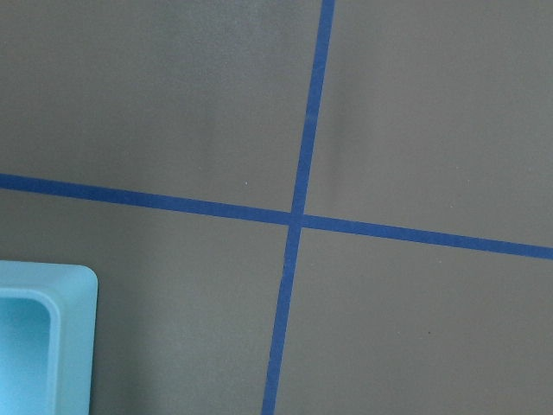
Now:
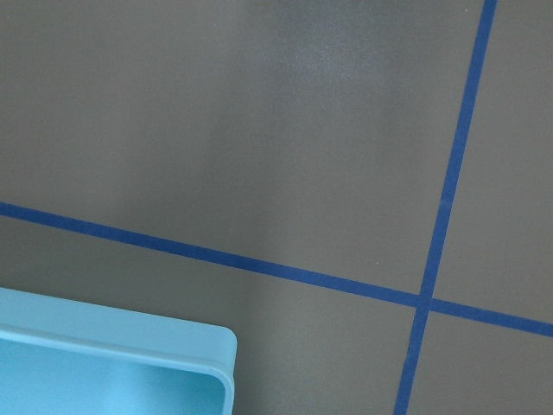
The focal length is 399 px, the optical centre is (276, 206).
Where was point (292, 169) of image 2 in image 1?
[145, 86]
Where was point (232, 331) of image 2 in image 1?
[90, 269]
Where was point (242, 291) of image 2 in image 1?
[100, 225]
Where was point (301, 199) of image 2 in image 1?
[158, 119]
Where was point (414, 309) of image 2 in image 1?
[286, 227]
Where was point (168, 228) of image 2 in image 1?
[4, 160]
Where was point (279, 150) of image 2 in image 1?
[128, 66]
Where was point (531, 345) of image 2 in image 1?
[399, 251]
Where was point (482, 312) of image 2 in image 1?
[352, 224]
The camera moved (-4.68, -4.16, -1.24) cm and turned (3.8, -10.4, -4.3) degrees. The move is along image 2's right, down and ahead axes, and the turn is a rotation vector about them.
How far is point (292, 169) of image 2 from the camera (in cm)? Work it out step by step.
Match in image 1: (145, 86)
Lens distortion: small
Without the rotation = (145, 86) rotated by (-3.8, 10.4, 4.3) degrees = (231, 112)
Disparity in x = 231 - 292 = -61 px
Pixels from centre = 231 - 276 = -45 px
Depth = (focal length * move right - pixels from centre * move ahead) / disparity = (399 * (-4.68) - (-45) * (-1.24)) / (-61) = (-1867.32 - 55.8) / (-61) = -1923.12 / (-61) = 31.5 cm
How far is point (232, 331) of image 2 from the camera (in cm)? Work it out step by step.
Match in image 1: (90, 269)
Lens distortion: small
Without the rotation = (90, 269) rotated by (-3.8, 10.4, 4.3) degrees = (166, 281)
Disparity in x = 166 - 232 = -66 px
Pixels from centre = 166 - 276 = -110 px
Depth = (focal length * move right - pixels from centre * move ahead) / disparity = (399 * (-4.68) - (-110) * (-1.24)) / (-66) = (-1867.32 - 136.4) / (-66) = -2003.72 / (-66) = 30.4 cm
